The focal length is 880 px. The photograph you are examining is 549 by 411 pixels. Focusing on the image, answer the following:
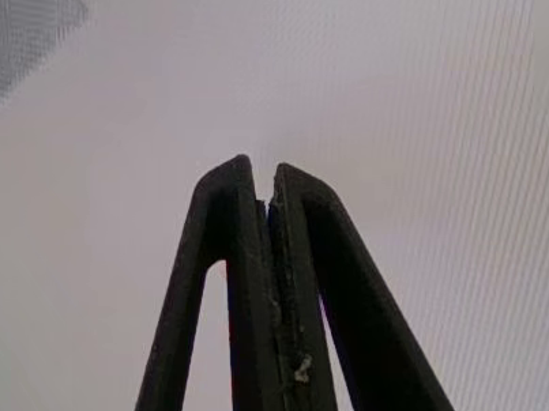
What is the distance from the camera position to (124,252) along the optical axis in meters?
0.218

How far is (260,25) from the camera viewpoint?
181 millimetres

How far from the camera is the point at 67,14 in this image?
0.642 feet

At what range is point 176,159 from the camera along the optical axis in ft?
0.660

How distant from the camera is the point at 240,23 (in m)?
0.183

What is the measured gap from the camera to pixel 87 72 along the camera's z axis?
20.0 cm

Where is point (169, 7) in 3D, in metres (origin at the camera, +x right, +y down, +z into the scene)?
(-0.023, -0.042, 0.187)

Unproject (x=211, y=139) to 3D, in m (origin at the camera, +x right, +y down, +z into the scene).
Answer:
(-0.015, -0.015, 0.196)

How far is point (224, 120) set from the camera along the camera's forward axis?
19.3 centimetres

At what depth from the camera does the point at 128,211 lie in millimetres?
212

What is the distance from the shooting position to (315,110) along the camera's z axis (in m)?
0.185
